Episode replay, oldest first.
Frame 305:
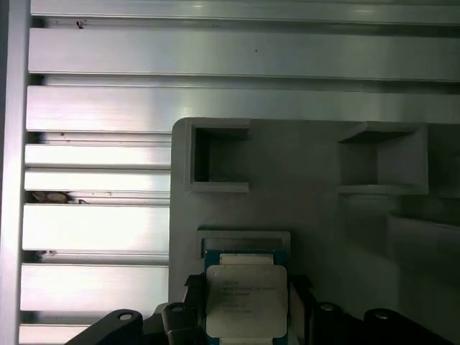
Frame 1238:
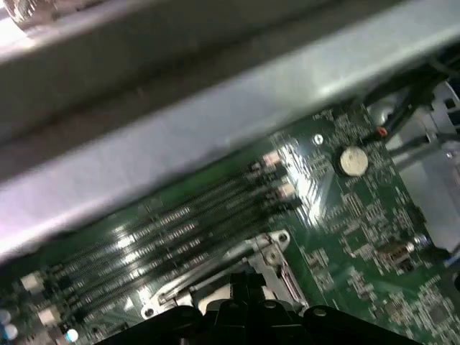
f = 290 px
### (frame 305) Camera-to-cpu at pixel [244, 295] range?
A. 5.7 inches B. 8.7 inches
A.

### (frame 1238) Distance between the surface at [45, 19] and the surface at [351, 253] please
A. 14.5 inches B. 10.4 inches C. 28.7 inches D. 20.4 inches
B.

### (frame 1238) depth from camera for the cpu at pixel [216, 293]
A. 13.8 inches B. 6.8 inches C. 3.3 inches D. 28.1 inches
B.

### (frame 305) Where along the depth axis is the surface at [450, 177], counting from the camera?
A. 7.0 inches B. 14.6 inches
A.

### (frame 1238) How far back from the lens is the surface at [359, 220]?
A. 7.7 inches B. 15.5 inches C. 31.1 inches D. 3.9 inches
A.

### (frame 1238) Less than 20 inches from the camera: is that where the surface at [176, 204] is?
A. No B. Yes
B.

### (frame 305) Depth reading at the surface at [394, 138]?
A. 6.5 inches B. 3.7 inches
A.

